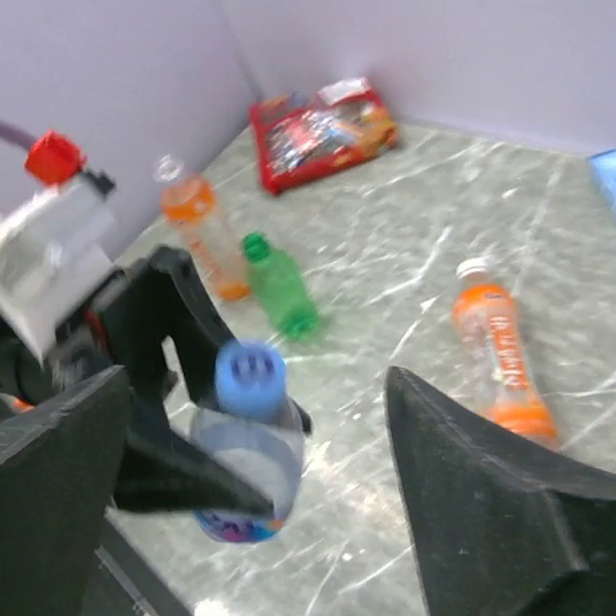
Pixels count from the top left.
Q1. Approach-axis distance from fingertips to the green cap, please. Round it.
A1. ~0.33 m.

Q2. How far is the green bottle from my fingertips? Round it.
A2. ~0.44 m.

